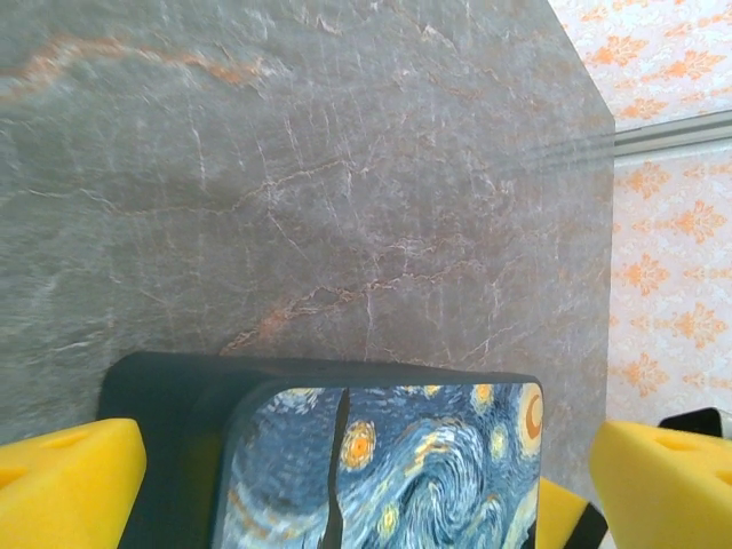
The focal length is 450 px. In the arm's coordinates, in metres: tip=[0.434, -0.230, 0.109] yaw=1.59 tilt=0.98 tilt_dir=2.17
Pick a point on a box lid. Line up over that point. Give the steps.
Box lid: pixel (434, 469)
Where the gripper would land: (314, 428)
Offset right in the picture ≈ 0.051 m
Offset up in the picture ≈ -0.025 m
Picture right, in the arm's axes = (cos(yaw), sin(yaw)) = (cos(1.59), sin(1.59)) = (-0.019, 1.000)
Picture up, in the arm's axes = (-sin(yaw), cos(yaw)) = (-1.000, -0.019)
Move = offset right × picture right + offset up × picture up = 0.051 × (-0.019, 1.000) + (-0.025) × (-1.000, -0.019) = (0.024, 0.051) m
Target = tip + move = (0.434, -0.230) + (0.024, 0.051) = (0.458, -0.179) m
Distance to move = √(0.024² + 0.051²) = 0.056 m
Lined up before moving (within 0.02 m)? 0.056 ≥ 0.02, so no
